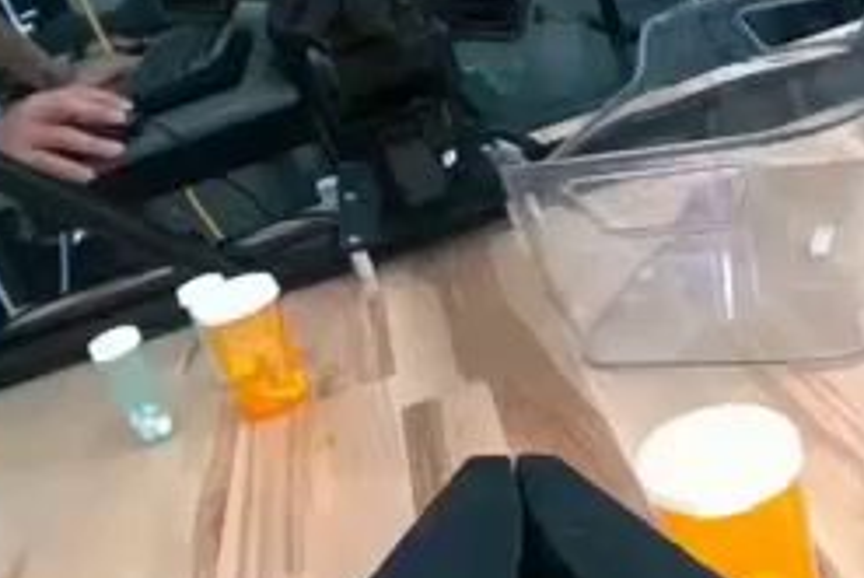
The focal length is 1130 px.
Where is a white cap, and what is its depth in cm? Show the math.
Location: (718, 460)
Opposite edges: (638, 460), (799, 460)
Apparent size = 799 - 638 = 161 px
Actual size ≈ 4.5 cm
Depth = focal length * actual size / apparent size = 1130 * 4.5 / 161 = 31.6 cm
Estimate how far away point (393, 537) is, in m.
0.452
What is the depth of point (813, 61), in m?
0.576
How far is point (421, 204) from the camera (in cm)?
75.6
